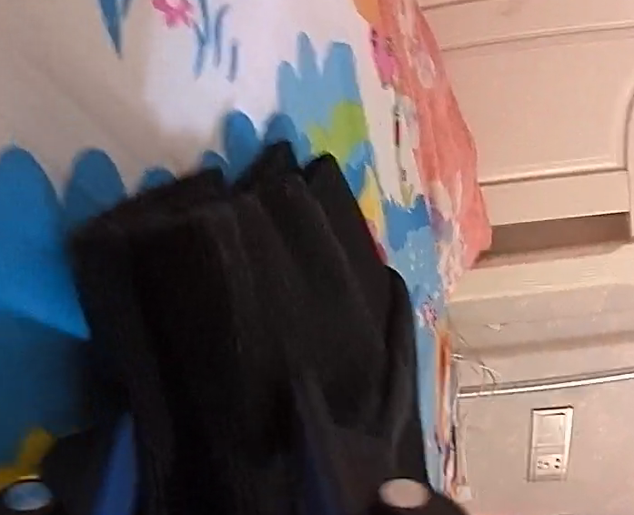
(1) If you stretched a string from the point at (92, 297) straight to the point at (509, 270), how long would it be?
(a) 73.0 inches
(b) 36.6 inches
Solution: (b) 36.6 inches
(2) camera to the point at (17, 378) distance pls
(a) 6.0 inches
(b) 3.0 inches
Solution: (b) 3.0 inches
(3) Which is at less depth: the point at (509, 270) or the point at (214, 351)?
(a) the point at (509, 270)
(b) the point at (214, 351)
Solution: (b) the point at (214, 351)
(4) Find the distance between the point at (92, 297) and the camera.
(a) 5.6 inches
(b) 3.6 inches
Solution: (b) 3.6 inches
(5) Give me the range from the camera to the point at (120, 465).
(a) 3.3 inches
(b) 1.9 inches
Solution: (a) 3.3 inches
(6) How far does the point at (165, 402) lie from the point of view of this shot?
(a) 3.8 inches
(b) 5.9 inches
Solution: (a) 3.8 inches
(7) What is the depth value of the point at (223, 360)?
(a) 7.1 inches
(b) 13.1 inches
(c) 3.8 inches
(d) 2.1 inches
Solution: (c) 3.8 inches
